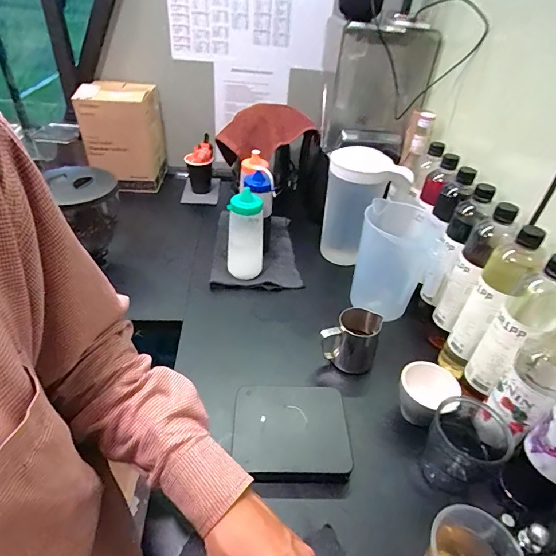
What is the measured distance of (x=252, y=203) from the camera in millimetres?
718

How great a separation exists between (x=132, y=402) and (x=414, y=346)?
543 millimetres

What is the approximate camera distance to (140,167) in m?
1.016

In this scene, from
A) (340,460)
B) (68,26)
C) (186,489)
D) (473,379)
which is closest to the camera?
(186,489)

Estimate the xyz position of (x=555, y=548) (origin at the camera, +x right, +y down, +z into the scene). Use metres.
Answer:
(0.291, 0.284, 0.397)

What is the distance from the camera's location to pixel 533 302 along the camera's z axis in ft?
1.729

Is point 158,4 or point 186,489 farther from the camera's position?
point 158,4

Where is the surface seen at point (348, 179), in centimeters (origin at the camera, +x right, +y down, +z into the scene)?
(14.0, -19.6, 75.1)

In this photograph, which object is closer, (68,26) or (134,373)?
(134,373)

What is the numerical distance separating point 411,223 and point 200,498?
58.5 centimetres

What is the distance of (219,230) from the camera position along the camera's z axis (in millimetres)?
949

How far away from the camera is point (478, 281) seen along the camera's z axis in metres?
0.565

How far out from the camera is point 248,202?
0.718m

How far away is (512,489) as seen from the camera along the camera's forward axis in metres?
0.487

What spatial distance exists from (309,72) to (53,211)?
3.048ft

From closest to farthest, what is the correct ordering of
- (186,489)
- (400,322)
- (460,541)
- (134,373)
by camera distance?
1. (186,489)
2. (134,373)
3. (460,541)
4. (400,322)

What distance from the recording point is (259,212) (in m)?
0.740

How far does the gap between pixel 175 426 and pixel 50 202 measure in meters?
0.221

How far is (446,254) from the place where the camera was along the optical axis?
66.3 centimetres

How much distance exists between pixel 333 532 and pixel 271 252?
583 mm

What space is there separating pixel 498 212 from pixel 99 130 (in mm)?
928

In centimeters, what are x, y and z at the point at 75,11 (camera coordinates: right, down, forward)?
(-48.4, -63.8, 90.8)

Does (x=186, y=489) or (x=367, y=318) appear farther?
(x=367, y=318)
